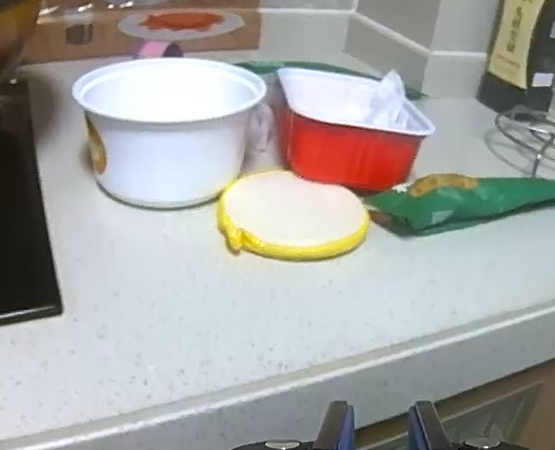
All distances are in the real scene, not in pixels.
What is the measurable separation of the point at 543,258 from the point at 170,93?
0.321 metres

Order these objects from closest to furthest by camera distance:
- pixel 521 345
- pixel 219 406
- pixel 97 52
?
pixel 219 406 < pixel 521 345 < pixel 97 52

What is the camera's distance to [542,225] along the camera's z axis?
1.549ft

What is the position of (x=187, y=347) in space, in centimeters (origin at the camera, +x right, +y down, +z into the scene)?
(-4.8, 6.4, 32.4)

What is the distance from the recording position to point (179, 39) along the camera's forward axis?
2.396 feet

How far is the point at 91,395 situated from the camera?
290 millimetres

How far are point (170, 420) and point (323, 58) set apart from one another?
0.614 m

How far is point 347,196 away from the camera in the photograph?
450 millimetres

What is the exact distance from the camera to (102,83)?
0.458 metres

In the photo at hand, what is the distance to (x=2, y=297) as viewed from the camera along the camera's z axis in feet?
1.104

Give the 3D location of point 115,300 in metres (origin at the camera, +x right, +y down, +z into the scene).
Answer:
(-0.094, 0.042, 0.352)

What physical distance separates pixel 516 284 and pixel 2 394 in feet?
1.054

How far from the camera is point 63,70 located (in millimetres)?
651

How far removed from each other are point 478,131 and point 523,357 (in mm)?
324

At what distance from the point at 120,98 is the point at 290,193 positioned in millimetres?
158

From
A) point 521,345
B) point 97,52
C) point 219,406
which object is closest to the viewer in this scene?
point 219,406

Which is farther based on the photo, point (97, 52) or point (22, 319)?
point (97, 52)

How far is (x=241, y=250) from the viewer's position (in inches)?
15.85

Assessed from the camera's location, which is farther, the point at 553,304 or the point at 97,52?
the point at 97,52

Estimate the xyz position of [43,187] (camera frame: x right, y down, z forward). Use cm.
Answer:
(-17.9, -3.0, 45.2)

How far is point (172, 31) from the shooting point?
2.396ft

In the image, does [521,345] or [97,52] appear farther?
[97,52]

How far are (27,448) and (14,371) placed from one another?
5.6 centimetres
